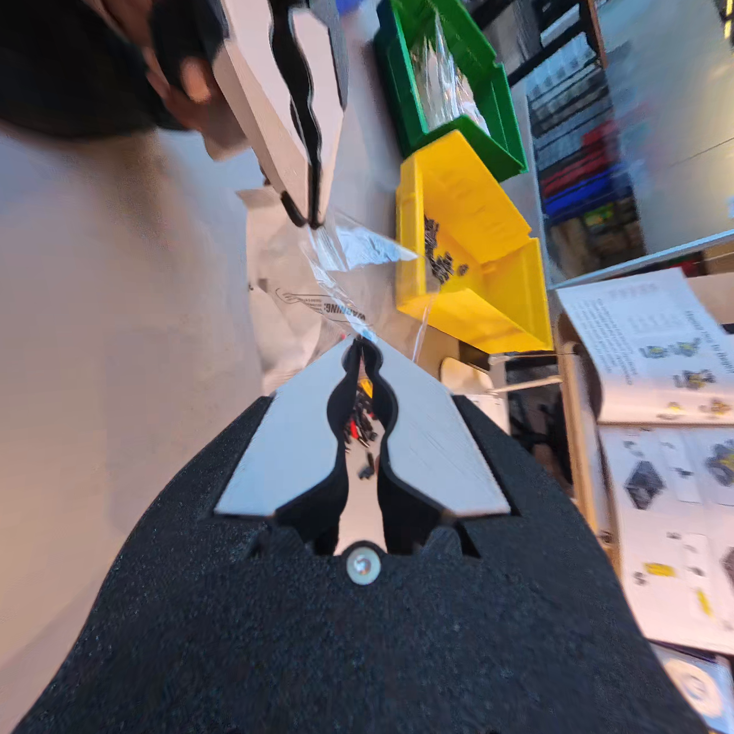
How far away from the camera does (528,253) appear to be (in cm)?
55.4

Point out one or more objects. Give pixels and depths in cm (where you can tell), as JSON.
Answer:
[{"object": "green bin", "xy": [401, 99], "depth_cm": 43.2}, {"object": "printed bag", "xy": [349, 289]}]

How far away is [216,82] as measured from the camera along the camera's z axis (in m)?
0.14

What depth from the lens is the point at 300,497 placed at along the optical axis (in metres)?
0.07

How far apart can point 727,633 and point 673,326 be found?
0.883ft

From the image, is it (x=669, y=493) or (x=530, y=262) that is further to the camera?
(x=530, y=262)

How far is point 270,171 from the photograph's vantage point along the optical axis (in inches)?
5.25

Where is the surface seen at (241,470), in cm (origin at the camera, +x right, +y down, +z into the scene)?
(-3.0, 2.4, 7.2)

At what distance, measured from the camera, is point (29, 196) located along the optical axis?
172mm

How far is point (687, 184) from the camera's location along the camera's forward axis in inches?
123.58

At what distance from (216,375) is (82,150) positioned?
0.16m

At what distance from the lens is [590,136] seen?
4040 millimetres

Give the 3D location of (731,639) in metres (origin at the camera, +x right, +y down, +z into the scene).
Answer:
(0.300, 0.224, 0.253)

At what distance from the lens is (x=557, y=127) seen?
14.407 ft

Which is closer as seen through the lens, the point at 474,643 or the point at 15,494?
the point at 474,643

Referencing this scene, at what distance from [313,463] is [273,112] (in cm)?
13.8

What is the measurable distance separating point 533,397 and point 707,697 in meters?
2.51
